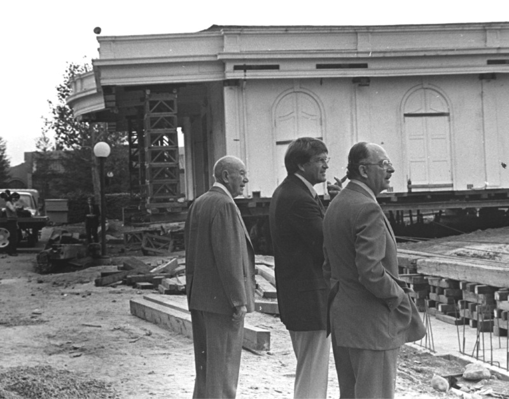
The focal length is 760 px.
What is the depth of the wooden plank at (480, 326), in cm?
1046.9
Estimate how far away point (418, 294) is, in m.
12.141
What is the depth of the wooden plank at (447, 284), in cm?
1130.5
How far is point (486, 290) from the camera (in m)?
10.227
